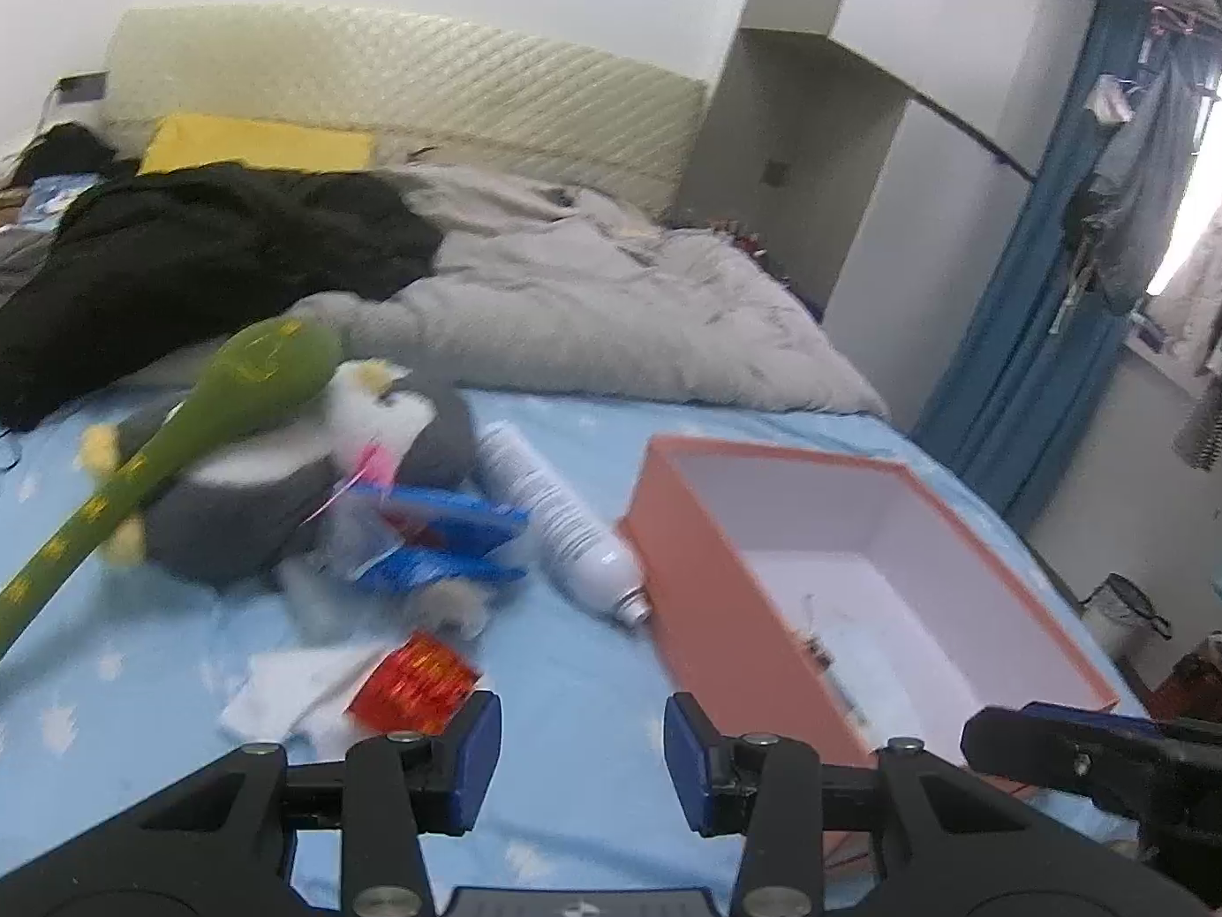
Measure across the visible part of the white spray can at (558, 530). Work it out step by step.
Real size ≈ 4.9 cm
Edges: (539, 548), (585, 505)
Size in pixels = √((585 - 539)² + (548 - 505)²) = 63 px
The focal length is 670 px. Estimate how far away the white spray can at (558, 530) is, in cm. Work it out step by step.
Depth = focal length × real size / size in pixels = 670 × 4.9 / 63 = 52.1 cm
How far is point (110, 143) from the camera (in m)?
1.202
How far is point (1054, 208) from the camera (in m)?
1.645
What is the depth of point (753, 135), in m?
1.833
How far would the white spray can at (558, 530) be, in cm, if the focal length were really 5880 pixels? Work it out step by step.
Depth = focal length × real size / size in pixels = 5880 × 4.9 / 63 = 457.3 cm
